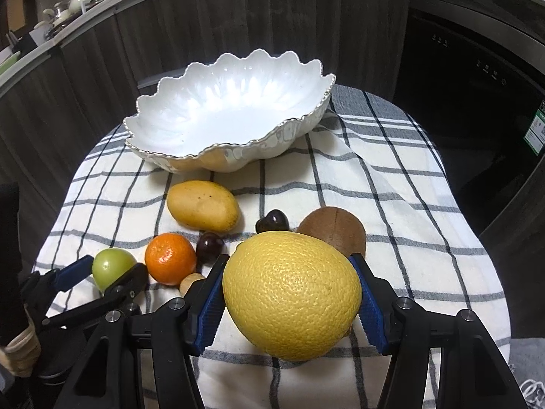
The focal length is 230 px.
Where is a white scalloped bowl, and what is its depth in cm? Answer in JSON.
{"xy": [230, 113], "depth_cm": 33.7}
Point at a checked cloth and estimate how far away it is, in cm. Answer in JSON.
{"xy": [366, 160], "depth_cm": 26.4}
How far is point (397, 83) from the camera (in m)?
0.699
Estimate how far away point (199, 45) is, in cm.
61.9
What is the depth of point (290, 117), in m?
0.313
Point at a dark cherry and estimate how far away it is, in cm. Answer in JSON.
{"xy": [274, 222], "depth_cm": 19.2}
